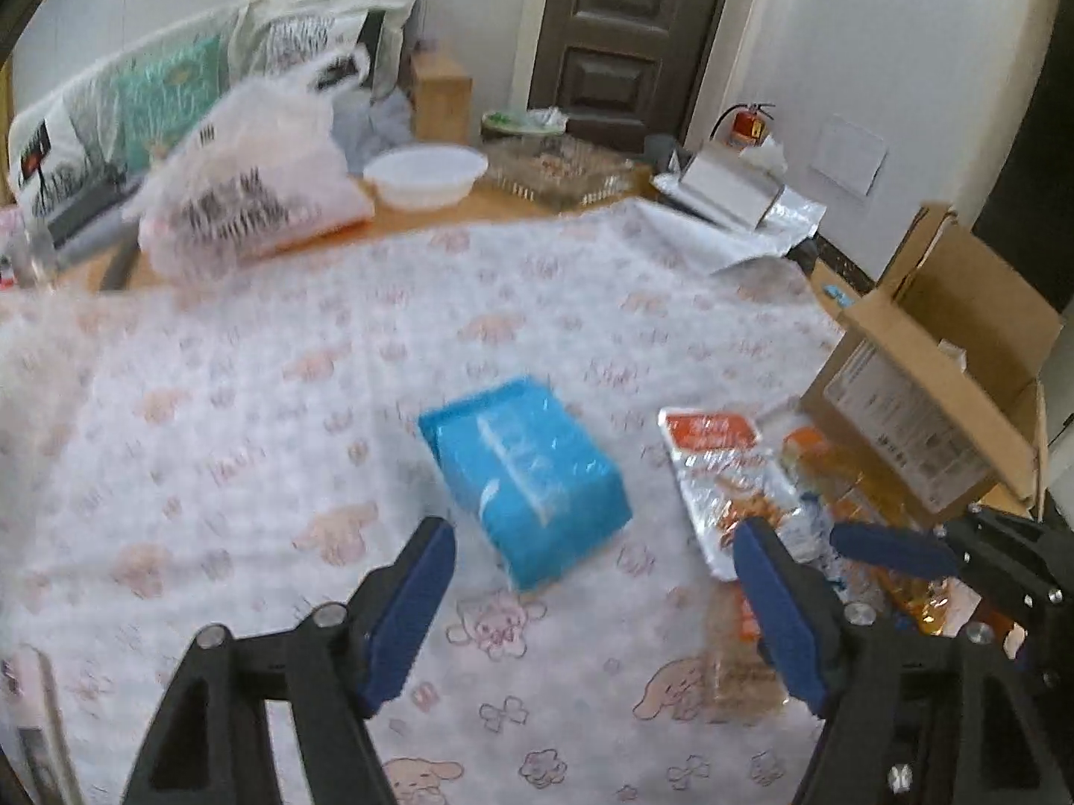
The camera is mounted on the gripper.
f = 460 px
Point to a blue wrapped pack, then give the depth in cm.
(526, 478), 20.3 cm
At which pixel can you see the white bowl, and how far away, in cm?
(426, 177), 44.5 cm
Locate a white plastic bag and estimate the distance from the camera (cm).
(247, 188), 25.8 cm
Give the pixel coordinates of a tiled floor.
Not in view.
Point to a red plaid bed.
Red plaid bed not found.
